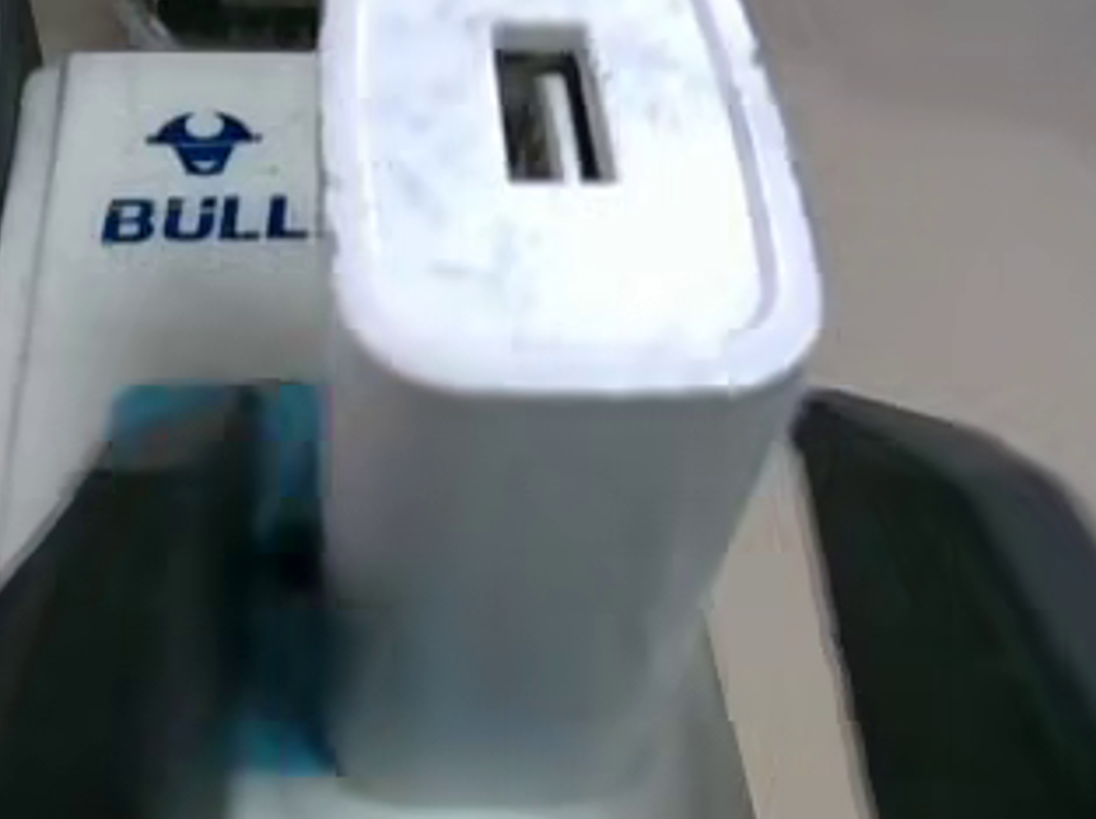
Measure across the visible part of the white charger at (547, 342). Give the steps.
Physical span ≈ 2.5 cm
Opposite edges: (333, 344), (812, 340)
Span in the image = sqrt((812 - 333)^2 + (344 - 340)^2) = 479 px
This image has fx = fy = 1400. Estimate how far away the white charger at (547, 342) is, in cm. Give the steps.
Depth = focal length * physical span / span in the image = 1400 * 2.5 / 479 = 7.3 cm
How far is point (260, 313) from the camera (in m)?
0.118
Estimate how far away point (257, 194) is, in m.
0.127
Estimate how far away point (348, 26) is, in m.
0.088
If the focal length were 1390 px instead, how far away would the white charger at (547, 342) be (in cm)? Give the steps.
Depth = focal length * physical span / span in the image = 1390 * 2.5 / 479 = 7.3 cm
